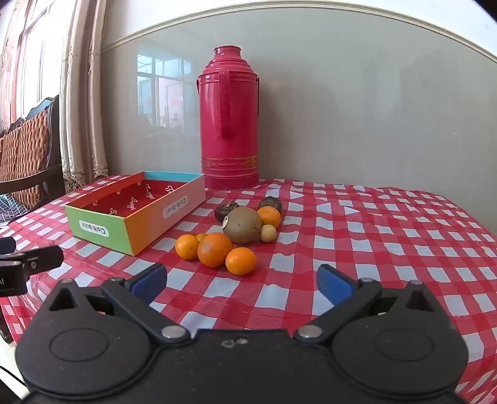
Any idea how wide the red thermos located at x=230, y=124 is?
13.8 centimeters.
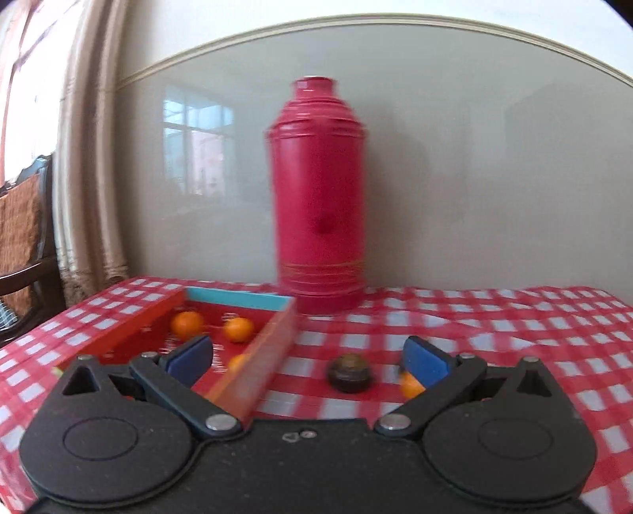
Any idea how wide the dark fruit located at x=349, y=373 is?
4.4 centimeters.
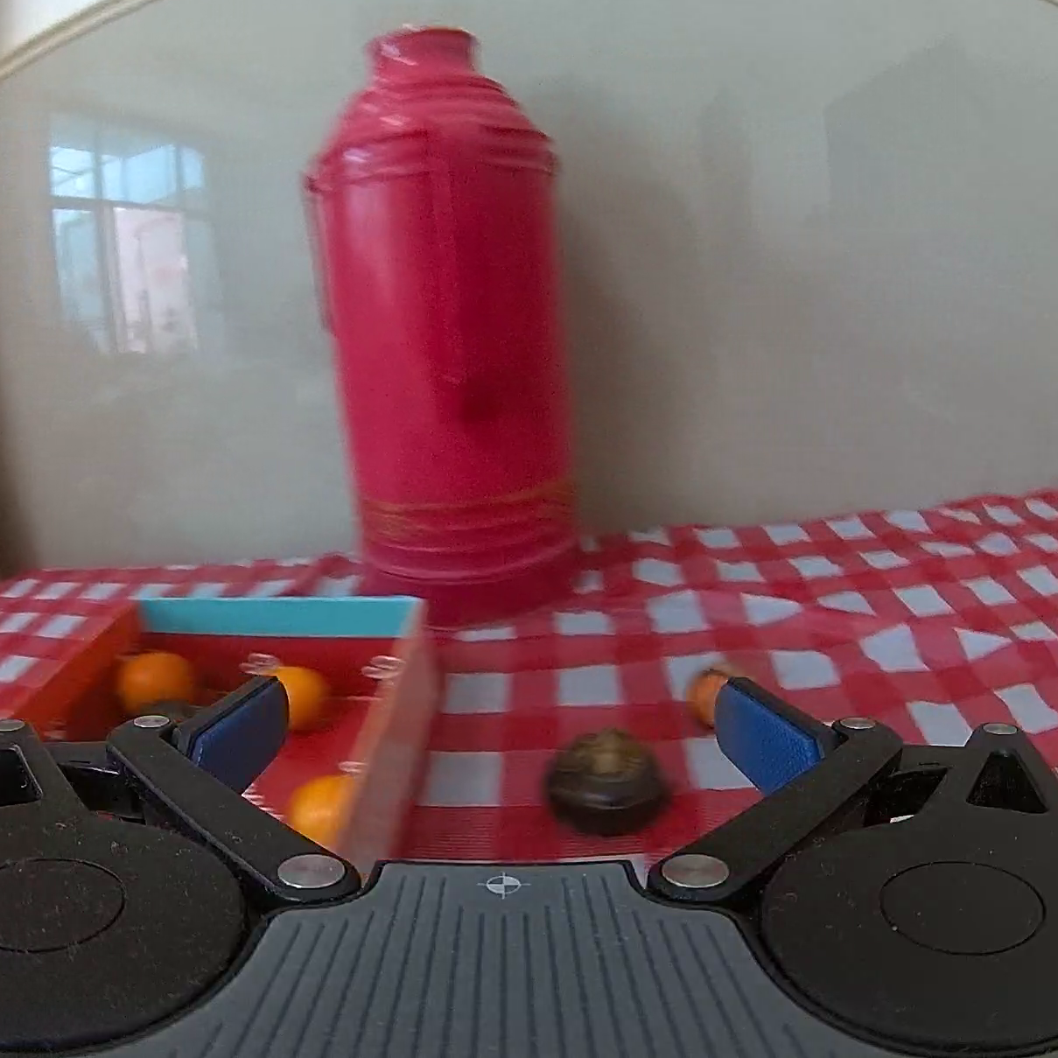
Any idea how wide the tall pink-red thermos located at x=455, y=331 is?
13.0 centimeters.
